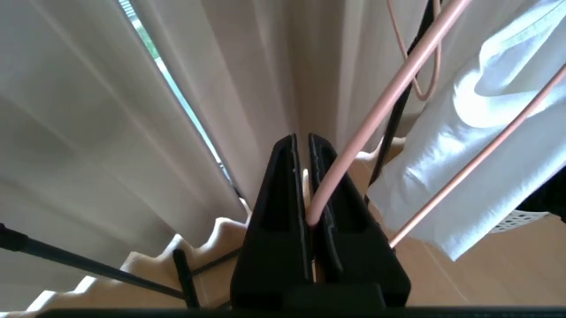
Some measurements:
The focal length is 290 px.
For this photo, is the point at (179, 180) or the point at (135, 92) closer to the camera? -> The point at (135, 92).
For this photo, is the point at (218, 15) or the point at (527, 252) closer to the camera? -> The point at (218, 15).
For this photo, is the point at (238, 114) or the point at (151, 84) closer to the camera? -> The point at (151, 84).
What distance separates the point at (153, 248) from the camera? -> 1.074 m.
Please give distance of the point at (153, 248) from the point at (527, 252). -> 1.368 m.
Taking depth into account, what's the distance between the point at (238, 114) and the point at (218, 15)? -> 0.259 m.
